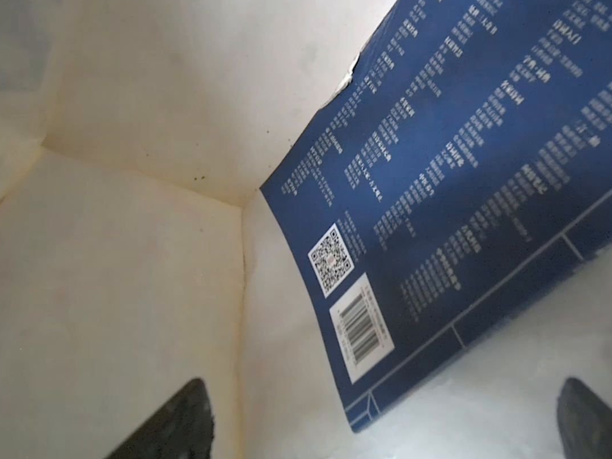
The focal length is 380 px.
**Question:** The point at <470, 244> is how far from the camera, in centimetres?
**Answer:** About 13.7 centimetres

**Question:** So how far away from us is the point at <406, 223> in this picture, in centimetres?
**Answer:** About 16.2 centimetres

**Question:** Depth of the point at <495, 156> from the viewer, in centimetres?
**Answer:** About 13.1 centimetres

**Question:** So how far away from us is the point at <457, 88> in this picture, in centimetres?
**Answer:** About 14.5 centimetres

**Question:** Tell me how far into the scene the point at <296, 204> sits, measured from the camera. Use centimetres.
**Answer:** About 22.7 centimetres

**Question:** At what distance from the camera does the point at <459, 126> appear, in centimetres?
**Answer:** About 14.4 centimetres

